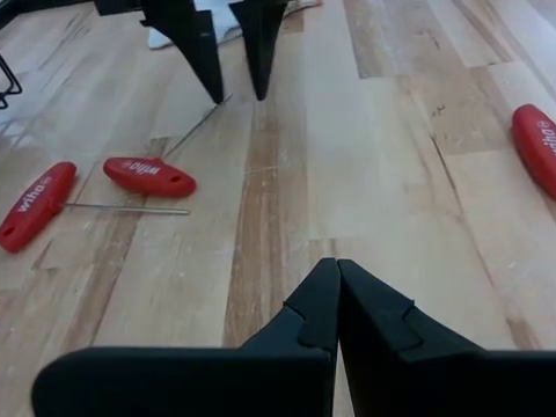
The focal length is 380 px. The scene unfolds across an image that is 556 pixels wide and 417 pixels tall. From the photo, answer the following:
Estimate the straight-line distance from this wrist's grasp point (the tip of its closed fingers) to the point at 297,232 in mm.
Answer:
113

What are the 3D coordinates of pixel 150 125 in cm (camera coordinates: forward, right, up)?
(32.8, -10.9, 7.1)

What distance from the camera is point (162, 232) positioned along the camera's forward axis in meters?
0.243

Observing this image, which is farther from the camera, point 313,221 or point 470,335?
point 313,221

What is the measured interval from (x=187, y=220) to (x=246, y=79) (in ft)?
0.548

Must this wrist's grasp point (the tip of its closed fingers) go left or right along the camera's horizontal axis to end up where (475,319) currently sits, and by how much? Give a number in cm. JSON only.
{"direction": "right", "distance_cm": 7.4}

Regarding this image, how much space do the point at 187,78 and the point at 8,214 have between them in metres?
0.196

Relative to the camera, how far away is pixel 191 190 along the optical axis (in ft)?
0.848

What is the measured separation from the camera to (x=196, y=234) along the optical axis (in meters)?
0.235

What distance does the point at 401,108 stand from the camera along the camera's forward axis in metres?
0.279

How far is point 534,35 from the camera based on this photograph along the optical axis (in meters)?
0.310

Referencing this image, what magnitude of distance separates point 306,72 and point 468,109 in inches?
5.70

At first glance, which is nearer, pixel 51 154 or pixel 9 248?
pixel 9 248

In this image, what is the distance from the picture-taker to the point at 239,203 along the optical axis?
246 mm

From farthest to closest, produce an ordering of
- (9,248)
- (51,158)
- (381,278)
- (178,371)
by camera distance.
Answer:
(51,158) → (9,248) → (381,278) → (178,371)

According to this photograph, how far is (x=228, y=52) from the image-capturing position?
39.3 centimetres

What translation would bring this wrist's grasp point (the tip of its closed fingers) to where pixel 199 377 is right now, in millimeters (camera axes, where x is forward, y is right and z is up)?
(-73, -24, 4)

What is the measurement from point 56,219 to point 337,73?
250mm

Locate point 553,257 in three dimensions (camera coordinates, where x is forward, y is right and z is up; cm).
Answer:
(17.8, 13.8, -2.5)

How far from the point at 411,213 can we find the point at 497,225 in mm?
46

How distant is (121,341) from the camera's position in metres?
0.197

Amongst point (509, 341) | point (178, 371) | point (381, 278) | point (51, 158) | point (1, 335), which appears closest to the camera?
point (178, 371)

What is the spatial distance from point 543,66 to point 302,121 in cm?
19.4

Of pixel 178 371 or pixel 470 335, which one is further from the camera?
pixel 470 335

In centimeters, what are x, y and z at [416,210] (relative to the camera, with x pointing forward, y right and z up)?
(21.4, 8.1, -0.1)

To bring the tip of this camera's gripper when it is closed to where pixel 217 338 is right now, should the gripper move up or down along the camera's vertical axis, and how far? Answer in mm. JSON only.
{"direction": "down", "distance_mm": 44}

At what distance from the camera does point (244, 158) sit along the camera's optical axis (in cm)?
27.5
